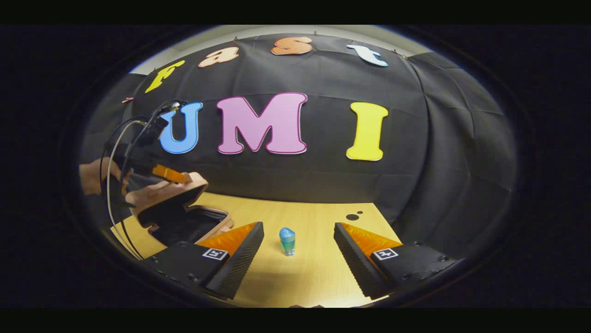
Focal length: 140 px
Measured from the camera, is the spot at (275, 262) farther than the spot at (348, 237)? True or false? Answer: True
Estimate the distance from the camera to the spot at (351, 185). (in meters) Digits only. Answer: 0.587
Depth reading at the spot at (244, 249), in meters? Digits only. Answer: 0.085
